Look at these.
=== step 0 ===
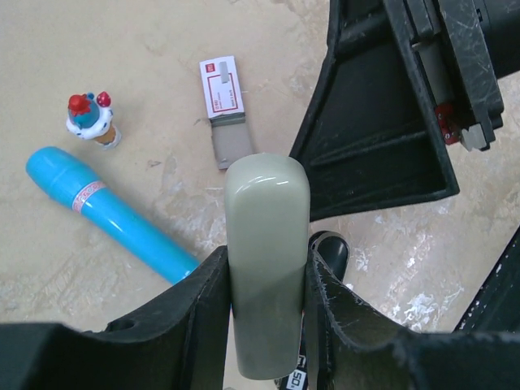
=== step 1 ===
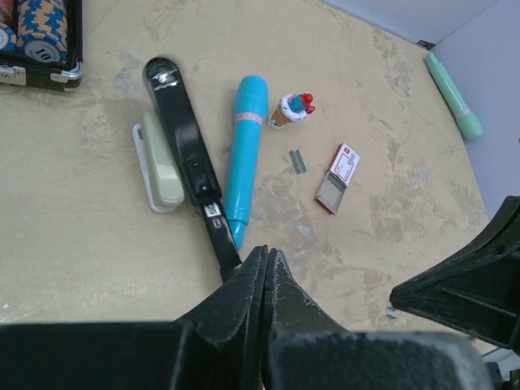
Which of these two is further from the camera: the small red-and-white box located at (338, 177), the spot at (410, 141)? the spot at (410, 141)
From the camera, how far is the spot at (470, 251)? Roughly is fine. About 236 mm from the camera.
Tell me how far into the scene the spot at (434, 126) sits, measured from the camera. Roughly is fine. About 755 mm.
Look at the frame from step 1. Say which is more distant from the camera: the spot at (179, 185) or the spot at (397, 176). Probably the spot at (397, 176).
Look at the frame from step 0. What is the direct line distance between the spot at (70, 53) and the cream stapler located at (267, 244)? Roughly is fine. ~407 mm
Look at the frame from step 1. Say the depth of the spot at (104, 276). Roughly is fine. Approximately 342 mm.
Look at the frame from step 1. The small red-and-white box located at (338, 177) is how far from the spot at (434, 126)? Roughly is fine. Roughly 374 mm.
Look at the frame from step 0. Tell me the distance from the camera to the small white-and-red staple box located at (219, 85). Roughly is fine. Approximately 381 mm.
